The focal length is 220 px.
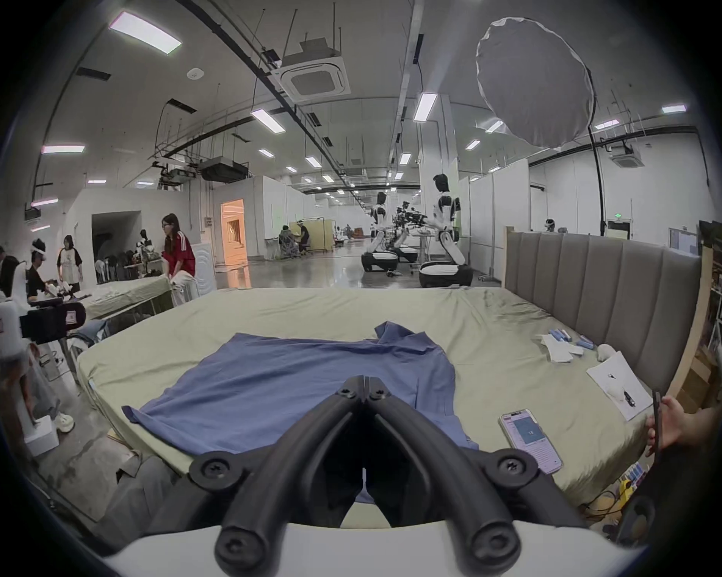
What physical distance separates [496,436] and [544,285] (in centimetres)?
80.8

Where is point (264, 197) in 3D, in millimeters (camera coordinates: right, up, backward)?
(-3426, 3243, -6755)

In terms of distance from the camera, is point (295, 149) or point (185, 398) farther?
point (295, 149)

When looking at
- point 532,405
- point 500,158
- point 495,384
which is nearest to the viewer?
point 532,405

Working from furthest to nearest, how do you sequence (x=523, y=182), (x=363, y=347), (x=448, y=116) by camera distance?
(x=448, y=116) > (x=523, y=182) > (x=363, y=347)

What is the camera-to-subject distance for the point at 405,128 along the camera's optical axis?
238.52 inches

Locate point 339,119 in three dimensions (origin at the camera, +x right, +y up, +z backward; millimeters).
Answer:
(-782, 6092, -6171)

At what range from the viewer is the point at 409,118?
18.143ft

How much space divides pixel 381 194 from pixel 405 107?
13.701ft

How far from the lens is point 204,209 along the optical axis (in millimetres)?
6247

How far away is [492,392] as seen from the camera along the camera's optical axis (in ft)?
1.216

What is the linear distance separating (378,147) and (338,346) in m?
9.336

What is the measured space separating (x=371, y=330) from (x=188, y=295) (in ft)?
8.802

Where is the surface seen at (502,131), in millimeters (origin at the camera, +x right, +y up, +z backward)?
(5366, 5982, -5537)

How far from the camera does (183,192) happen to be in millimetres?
5501

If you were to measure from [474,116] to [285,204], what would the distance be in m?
8.021

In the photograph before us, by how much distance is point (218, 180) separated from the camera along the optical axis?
231.17 inches

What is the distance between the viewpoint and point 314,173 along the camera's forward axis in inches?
313.63

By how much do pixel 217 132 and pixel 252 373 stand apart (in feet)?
19.363

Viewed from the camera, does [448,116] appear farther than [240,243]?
No

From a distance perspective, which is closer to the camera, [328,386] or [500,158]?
[328,386]

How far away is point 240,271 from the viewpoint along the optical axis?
5.640 metres

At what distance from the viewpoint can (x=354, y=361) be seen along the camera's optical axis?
0.530 metres
